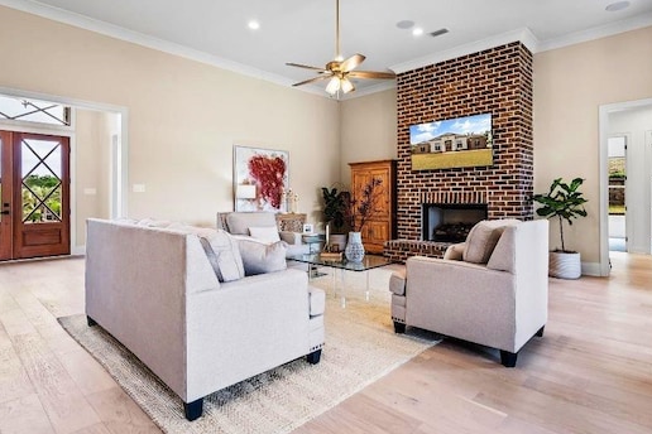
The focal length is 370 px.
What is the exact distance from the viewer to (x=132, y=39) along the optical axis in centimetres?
484

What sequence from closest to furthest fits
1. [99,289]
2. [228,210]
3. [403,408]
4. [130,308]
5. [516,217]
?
[403,408] → [130,308] → [99,289] → [516,217] → [228,210]

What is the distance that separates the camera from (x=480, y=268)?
8.30 feet

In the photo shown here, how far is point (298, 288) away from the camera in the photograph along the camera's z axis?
2294mm

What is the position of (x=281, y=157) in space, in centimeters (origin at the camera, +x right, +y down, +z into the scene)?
(-84, -113, 677)

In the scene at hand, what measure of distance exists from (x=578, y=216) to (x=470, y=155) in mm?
1663

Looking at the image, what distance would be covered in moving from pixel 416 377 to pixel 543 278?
55.4 inches

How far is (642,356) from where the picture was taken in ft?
8.47

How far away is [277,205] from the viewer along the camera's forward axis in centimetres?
672

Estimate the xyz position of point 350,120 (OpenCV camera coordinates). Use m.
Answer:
(0.52, -2.08, 7.74)

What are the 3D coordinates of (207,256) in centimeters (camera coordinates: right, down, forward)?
(-64, 21, 198)

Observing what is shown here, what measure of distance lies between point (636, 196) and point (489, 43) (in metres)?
4.61

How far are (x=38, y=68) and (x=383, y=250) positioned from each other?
5434mm

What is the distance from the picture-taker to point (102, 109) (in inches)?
185

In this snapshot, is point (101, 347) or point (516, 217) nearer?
point (101, 347)

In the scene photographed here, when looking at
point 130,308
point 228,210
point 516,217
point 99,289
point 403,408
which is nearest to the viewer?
point 403,408

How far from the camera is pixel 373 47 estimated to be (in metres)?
5.41

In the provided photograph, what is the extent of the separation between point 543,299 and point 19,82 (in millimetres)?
5734

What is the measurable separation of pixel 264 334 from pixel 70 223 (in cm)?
661

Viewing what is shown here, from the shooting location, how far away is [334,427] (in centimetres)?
183

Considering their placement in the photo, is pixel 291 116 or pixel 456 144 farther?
pixel 291 116

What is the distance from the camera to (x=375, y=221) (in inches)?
267

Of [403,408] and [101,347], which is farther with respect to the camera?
[101,347]
